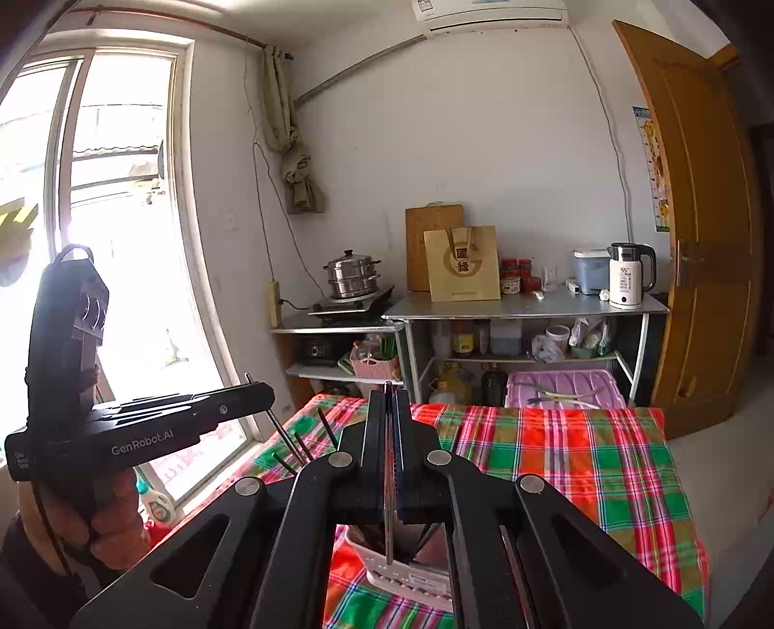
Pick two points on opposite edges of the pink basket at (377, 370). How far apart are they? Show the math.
Actual span ≈ 24.1 cm
Edges: (350, 361), (400, 370)
Span in the image = √((400 - 350)² + (370 - 361)²) = 51 px
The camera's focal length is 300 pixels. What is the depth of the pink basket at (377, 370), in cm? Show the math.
Distance = focal length · actual span / span in the image = 300 · 24.1 / 51 = 141.8 cm
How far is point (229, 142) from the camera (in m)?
1.136
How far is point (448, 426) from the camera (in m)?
0.533
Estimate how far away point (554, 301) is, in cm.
108.8
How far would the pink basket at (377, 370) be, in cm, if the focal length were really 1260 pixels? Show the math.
Distance = focal length · actual span / span in the image = 1260 · 24.1 / 51 = 595.4 cm
